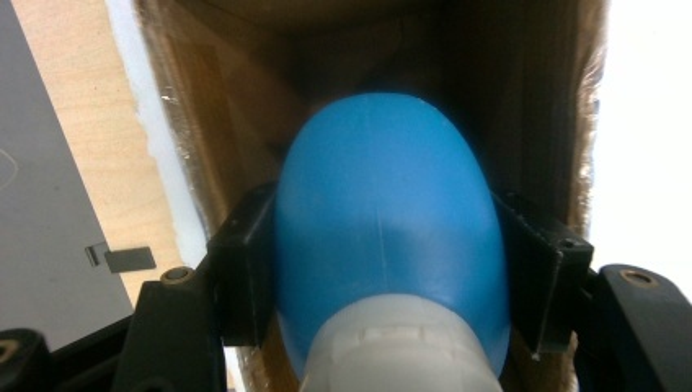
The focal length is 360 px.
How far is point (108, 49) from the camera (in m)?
0.258
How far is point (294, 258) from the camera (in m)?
0.082
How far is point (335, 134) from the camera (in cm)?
8.9
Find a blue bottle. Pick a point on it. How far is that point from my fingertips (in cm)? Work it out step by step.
Where the fingertips would meet: pixel (376, 219), depth ≈ 11.4 cm
Blue bottle: pixel (387, 229), depth ≈ 7.6 cm
Ahead = object depth - fingertip depth = 7.6 - 11.4 = -3.8 cm
Right of the fingertips ≈ -0.1 cm
Down from the fingertips ≈ 0.0 cm
Straight-line distance = √(ahead² + right² + down²) = √((-3.8)² + (-0.1)² + 0.0²) = 3.8 cm
